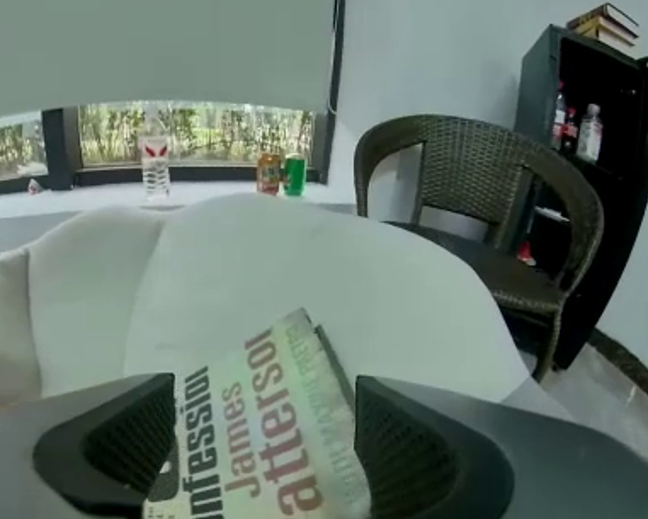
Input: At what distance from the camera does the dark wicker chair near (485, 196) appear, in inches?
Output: 25.8 in, roughly.
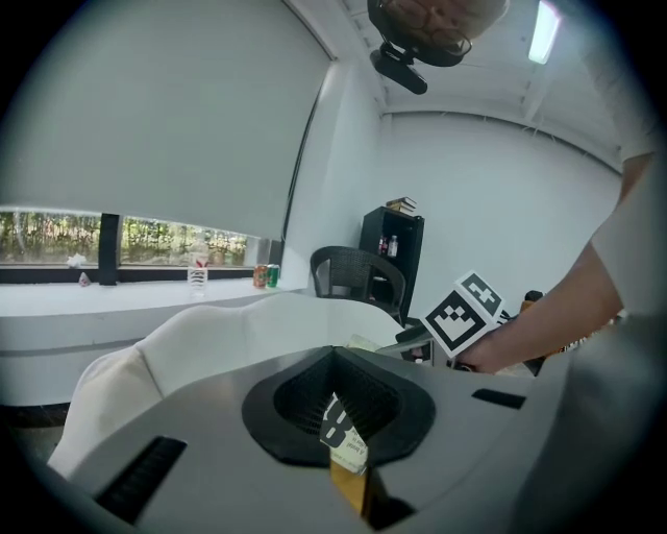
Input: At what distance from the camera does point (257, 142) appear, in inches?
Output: 27.1 in, roughly.
